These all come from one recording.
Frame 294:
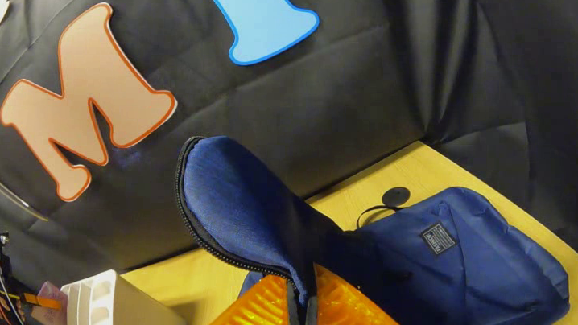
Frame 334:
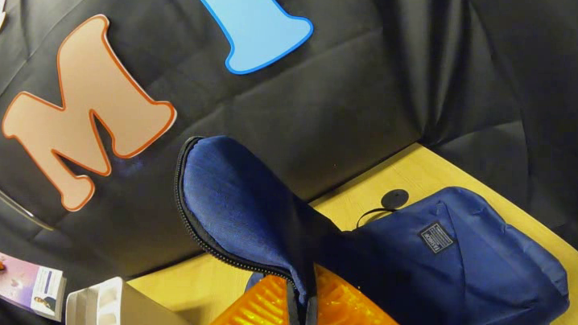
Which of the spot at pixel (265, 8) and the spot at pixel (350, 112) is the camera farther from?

The spot at pixel (350, 112).

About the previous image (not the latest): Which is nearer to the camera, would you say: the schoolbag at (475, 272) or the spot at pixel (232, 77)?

The schoolbag at (475, 272).

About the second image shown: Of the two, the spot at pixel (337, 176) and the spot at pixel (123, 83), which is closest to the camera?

The spot at pixel (123, 83).

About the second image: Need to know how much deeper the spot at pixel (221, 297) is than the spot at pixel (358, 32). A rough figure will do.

67 millimetres.

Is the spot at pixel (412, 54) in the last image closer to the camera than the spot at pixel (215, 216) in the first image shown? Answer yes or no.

No.

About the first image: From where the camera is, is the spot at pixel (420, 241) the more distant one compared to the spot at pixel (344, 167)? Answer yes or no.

No.

